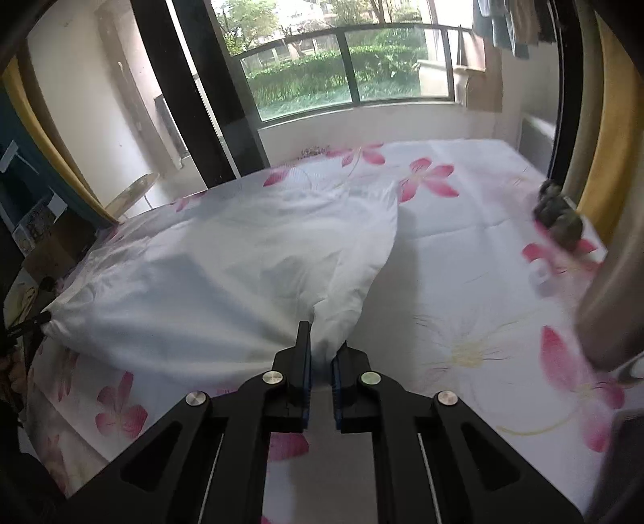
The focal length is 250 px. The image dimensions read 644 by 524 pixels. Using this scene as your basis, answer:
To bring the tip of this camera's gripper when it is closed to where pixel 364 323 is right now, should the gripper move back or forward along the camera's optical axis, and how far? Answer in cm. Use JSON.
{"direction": "forward", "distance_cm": 3.6}

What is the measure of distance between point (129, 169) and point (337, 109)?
5.009 ft

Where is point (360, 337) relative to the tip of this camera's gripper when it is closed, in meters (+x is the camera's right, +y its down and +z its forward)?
(0.026, 0.009, 0.029)

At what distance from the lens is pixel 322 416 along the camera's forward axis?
0.426 feet

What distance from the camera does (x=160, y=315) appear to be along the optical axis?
7.96 inches

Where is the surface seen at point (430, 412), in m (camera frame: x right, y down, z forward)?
(0.035, 0.046, 0.063)

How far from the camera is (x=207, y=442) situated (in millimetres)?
56

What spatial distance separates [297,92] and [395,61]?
28.73 inches

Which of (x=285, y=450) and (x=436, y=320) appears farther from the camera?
(x=436, y=320)

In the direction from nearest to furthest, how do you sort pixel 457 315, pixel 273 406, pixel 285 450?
1. pixel 273 406
2. pixel 285 450
3. pixel 457 315

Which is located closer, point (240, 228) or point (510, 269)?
point (510, 269)

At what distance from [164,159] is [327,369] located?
2.144m

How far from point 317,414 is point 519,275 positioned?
17.6 centimetres

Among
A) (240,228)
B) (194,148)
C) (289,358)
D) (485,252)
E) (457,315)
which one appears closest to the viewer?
(289,358)

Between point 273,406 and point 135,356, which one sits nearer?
point 273,406

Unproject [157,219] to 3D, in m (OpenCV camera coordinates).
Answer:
(-0.319, -0.097, 0.409)

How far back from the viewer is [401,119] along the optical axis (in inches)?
55.00

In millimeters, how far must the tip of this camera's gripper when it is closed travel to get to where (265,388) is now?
59

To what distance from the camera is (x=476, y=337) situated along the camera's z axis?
0.132 m

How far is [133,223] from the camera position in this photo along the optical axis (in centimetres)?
44.4

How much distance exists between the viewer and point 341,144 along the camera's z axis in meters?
1.567

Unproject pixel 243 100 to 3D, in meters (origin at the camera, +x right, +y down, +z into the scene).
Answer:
(-0.138, -0.305, 0.364)

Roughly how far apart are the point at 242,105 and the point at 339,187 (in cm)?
26.3

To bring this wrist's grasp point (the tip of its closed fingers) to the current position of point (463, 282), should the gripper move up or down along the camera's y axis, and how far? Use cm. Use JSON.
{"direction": "up", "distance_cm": 2.6}

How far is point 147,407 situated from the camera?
14.7 cm

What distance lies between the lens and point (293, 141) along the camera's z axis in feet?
5.159

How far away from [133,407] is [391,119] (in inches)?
71.17
